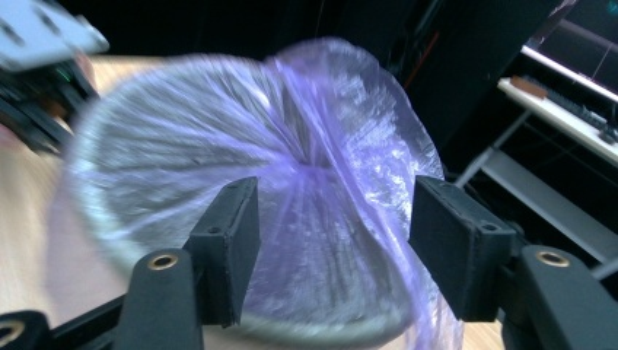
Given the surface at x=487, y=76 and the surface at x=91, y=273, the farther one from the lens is the surface at x=487, y=76.
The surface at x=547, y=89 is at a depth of 4.6ft.
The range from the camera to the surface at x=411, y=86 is 6.6ft.
